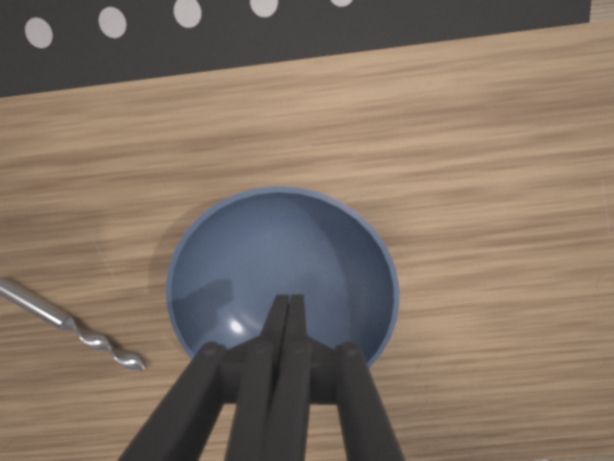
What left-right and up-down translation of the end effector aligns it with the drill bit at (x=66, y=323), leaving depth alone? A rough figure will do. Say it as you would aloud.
left: fifteen centimetres, down: four centimetres
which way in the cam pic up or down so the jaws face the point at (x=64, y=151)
up
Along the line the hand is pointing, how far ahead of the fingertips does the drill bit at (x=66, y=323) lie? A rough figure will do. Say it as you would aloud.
five centimetres
